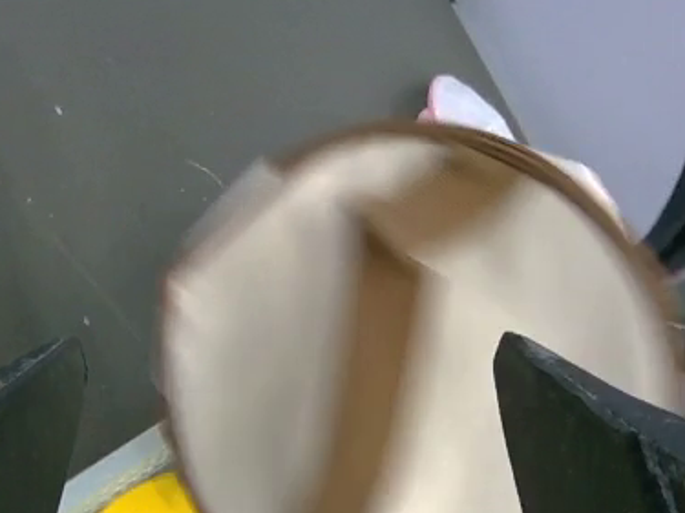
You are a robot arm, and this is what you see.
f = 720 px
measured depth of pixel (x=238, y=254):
22 cm
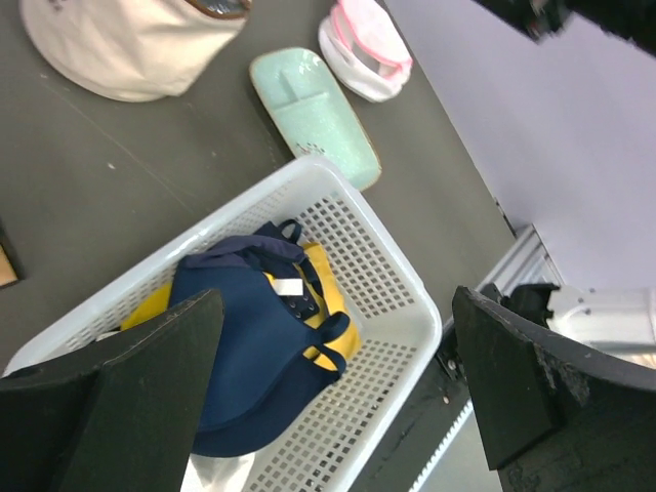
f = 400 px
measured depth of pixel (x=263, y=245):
41 cm
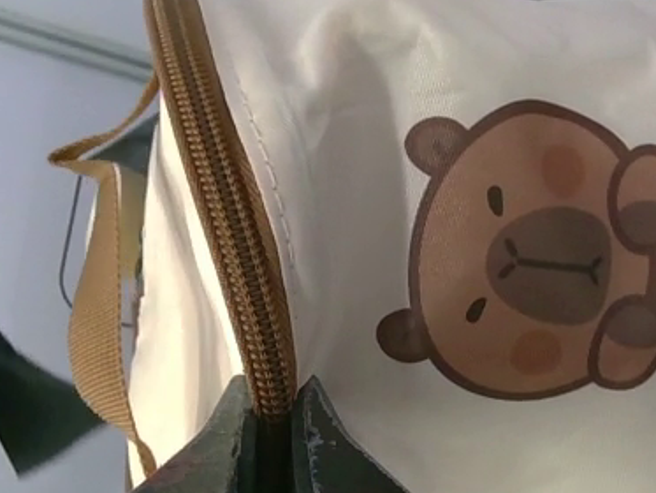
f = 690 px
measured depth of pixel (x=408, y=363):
16 cm
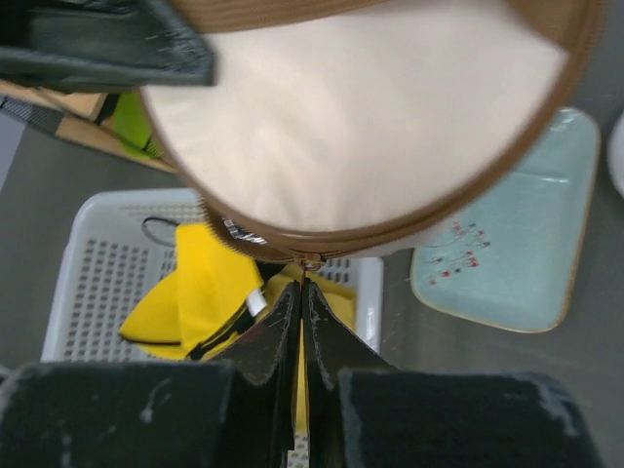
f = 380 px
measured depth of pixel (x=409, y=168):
11 cm
